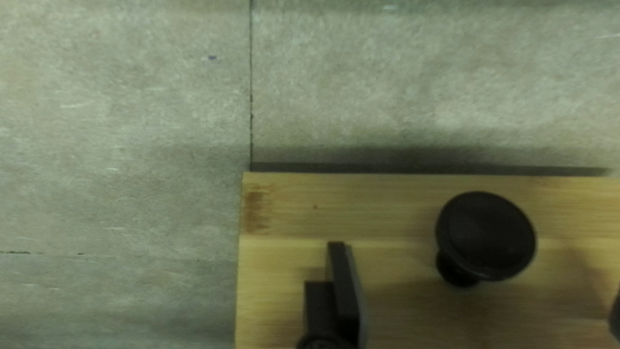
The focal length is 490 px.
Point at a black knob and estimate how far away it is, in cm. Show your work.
Position in the image: (484, 231)
Edges: (437, 245), (533, 227)
Apparent size = √((533 - 437)² + (245 - 227)²) = 98 px
Actual size ≈ 3.4 cm
Depth = focal length × actual size / apparent size = 490 × 3.4 / 98 = 17.0 cm
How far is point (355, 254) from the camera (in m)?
0.177
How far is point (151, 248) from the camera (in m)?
0.264
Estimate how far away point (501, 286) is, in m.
0.174
